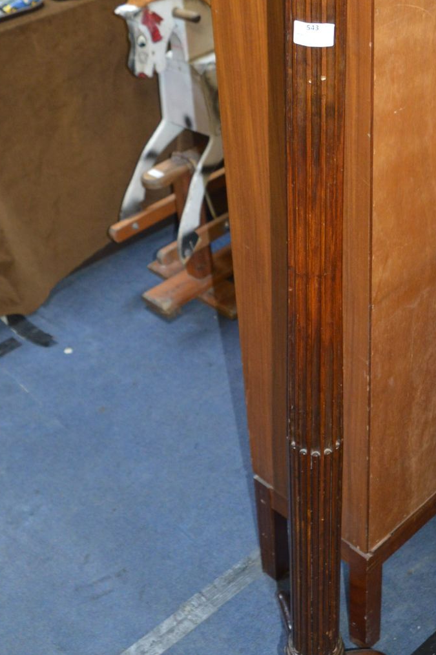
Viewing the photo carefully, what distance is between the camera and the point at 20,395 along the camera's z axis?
8.83 ft

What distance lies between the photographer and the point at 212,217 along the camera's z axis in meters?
3.10

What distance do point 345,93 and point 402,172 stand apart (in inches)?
8.1

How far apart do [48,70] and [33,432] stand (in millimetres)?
999

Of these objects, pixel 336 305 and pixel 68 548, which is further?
pixel 68 548

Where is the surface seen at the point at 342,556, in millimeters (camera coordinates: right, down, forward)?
(247, 454, 1982)

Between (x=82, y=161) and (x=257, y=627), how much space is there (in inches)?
59.9

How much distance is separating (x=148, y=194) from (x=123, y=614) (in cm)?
149

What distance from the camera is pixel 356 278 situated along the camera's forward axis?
1.55 meters

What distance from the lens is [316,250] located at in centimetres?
128

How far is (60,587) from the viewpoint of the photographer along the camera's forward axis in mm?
2170

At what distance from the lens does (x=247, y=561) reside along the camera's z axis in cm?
220

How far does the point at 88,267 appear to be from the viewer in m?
3.20

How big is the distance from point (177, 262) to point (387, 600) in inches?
52.3

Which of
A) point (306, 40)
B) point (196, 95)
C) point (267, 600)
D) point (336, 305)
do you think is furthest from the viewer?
point (196, 95)

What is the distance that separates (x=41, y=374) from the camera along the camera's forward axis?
2.76m

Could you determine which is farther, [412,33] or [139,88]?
[139,88]

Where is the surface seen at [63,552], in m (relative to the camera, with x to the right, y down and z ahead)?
(-0.34, 0.50, 2.25)

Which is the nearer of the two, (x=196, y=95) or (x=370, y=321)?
(x=370, y=321)

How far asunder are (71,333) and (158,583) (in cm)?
96

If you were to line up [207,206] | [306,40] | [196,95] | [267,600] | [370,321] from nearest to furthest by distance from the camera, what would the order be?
[306,40]
[370,321]
[267,600]
[196,95]
[207,206]

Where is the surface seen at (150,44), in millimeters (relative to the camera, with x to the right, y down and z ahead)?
(-176, -741, 2569)

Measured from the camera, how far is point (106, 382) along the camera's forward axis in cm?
271
